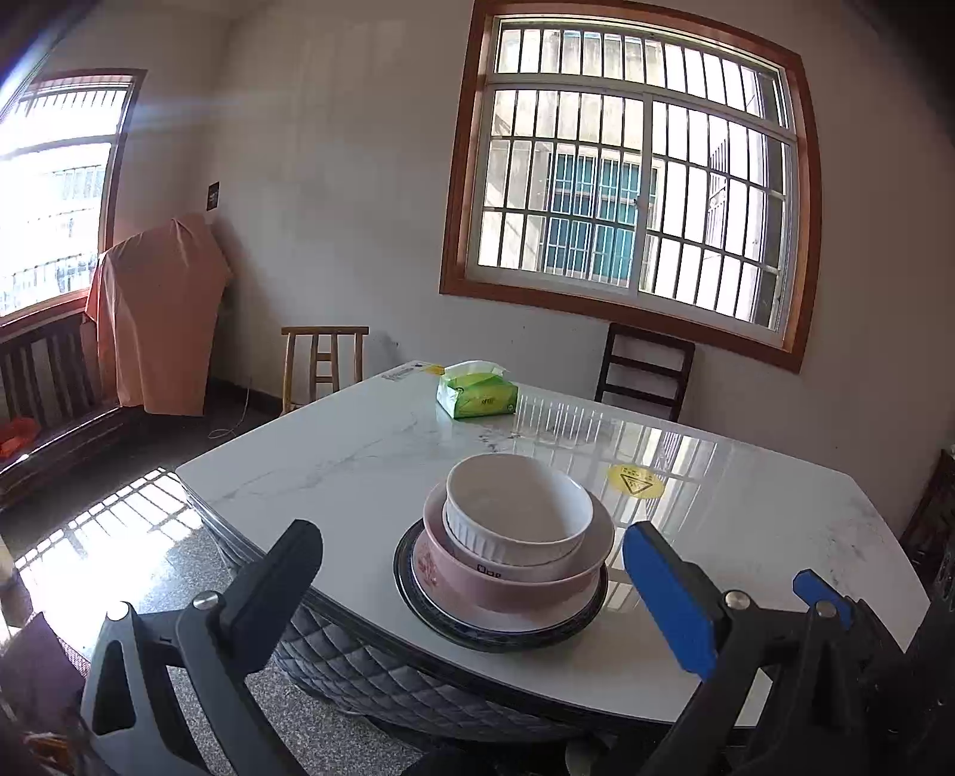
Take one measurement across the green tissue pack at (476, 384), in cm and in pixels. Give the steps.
Real span ~ 10.3 cm
Endpoints: (474, 361), (479, 415)
Apparent span = sqrt((479 - 474)**2 + (415 - 361)**2) = 54 px
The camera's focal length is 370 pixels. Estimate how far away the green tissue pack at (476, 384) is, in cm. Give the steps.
Depth = focal length * real span / apparent span = 370 * 10.3 / 54 = 70.6 cm
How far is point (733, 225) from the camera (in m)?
1.093
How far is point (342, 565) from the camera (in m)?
0.328
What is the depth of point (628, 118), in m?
1.079
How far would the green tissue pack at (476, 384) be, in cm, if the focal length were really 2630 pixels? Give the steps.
Depth = focal length * real span / apparent span = 2630 * 10.3 / 54 = 501.6 cm
